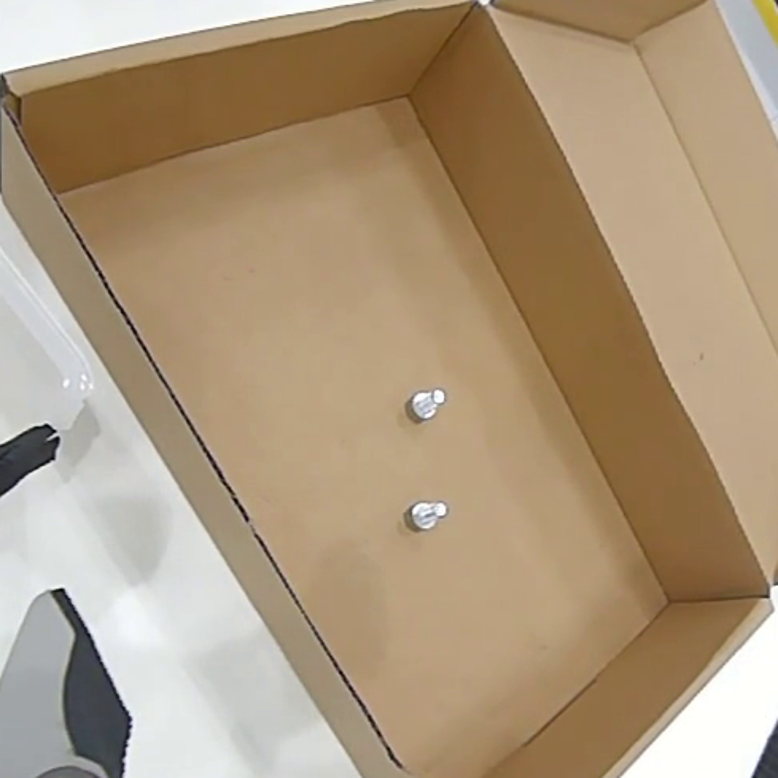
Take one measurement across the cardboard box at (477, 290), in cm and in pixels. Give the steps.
Real span ~ 33.3 cm
Endpoints: (309, 15), (711, 672)
Span in the image = sqrt((711 - 309)**2 + (672 - 15)**2) = 770 px
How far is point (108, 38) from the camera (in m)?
0.318
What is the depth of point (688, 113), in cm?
50.2
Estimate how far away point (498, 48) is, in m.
0.347
